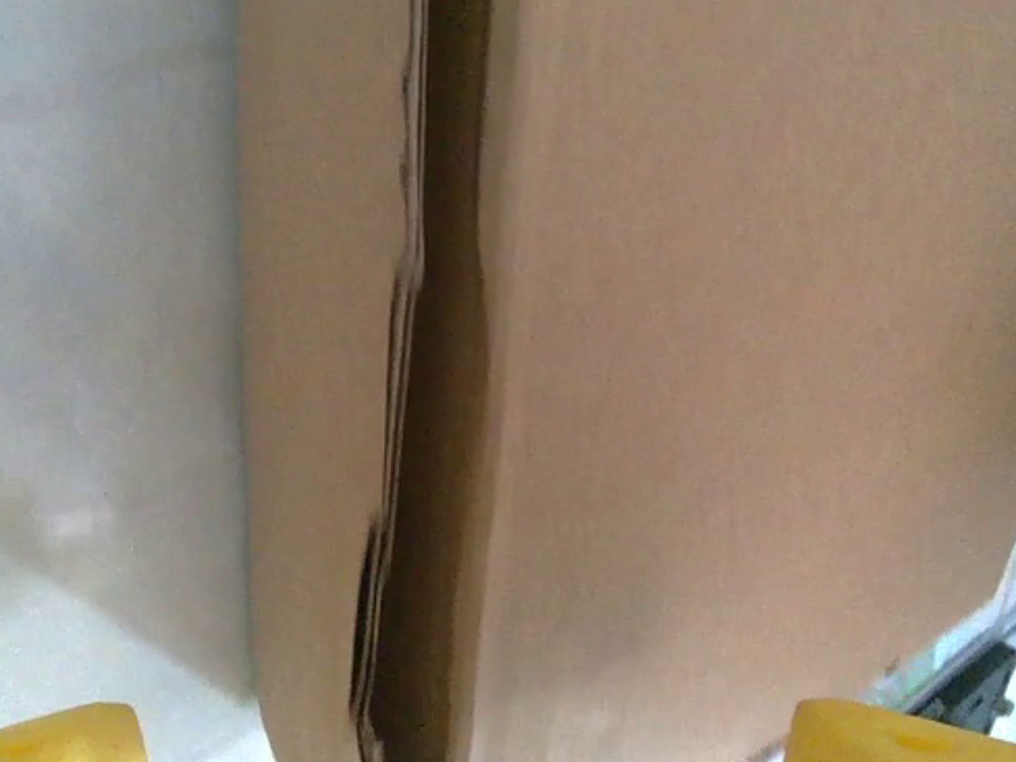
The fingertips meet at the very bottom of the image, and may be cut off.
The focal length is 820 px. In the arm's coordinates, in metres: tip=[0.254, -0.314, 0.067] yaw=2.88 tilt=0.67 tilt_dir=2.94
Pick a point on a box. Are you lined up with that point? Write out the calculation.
Box: at (680, 262)
Where the gripper would land if it went straight down: (464, 745)
Error right in the picture ≈ 0.024 m
Error up in the picture ≈ 0.053 m
Picture right, in the arm's axes = (cos(yaw), sin(yaw)) = (cos(2.88), sin(2.88)) = (-0.966, 0.259)
Picture up, in the arm's axes = (-sin(yaw), cos(yaw)) = (-0.259, -0.966)
Move = error right × picture right + error up × picture up = 0.024 × (-0.966, 0.259) + 0.053 × (-0.259, -0.966) = (-0.037, -0.045) m
New position = tip + move = (0.254, -0.314) + (-0.037, -0.045) = (0.217, -0.359) m
Distance to move = √((-0.037)² + (-0.045)²) = 0.058 m
Lined up (within 0.02 m)? 0.058 ≥ 0.02, so no
